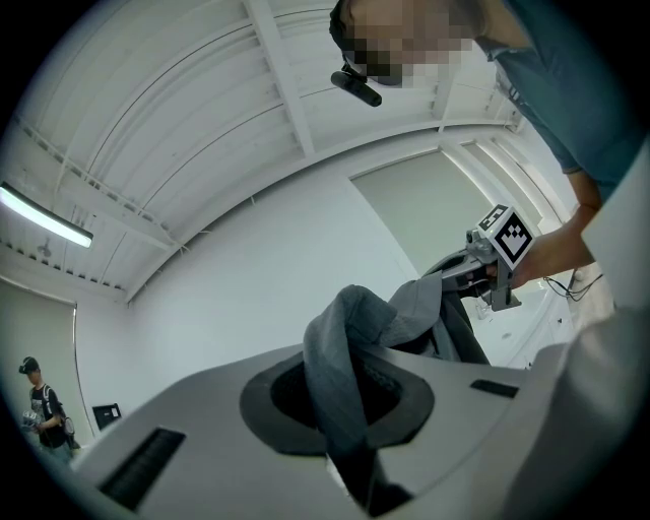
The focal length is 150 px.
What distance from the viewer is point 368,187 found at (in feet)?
4.01

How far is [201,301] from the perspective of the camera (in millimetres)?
1171

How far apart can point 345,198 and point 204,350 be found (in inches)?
71.20

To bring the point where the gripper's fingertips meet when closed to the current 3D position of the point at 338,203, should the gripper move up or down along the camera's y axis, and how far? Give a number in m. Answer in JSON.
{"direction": "up", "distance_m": 0.503}

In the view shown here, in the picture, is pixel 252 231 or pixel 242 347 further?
pixel 252 231

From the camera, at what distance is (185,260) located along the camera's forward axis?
1.34 metres

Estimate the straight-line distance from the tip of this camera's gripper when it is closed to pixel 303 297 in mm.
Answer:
946

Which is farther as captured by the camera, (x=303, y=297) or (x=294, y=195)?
(x=294, y=195)

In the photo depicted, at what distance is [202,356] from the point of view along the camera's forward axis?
102.0cm

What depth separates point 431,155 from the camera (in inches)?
49.54

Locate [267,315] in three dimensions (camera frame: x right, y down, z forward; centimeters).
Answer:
(-43.4, 39.9, 103.7)

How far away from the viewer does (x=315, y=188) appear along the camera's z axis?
1247mm

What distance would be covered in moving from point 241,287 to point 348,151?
5.154ft

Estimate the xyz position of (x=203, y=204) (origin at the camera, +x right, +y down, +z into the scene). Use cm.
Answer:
(-122.7, -55.6, 122.8)

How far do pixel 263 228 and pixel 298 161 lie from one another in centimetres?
63.3

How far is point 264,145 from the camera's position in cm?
106.5

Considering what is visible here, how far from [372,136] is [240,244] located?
152.1cm

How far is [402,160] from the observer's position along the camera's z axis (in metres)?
1.27

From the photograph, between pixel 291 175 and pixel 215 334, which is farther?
pixel 291 175

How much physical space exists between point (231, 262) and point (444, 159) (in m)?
2.36

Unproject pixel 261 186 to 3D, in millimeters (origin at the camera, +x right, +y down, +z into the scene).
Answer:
(-577, -652, 1207)

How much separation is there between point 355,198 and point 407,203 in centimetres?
43.2

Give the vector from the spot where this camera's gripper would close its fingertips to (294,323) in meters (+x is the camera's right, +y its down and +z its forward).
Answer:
(-0.236, 0.377, 0.880)

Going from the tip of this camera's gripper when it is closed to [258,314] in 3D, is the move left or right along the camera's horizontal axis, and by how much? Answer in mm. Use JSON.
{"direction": "left", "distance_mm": 521}

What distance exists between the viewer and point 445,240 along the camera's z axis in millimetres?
993
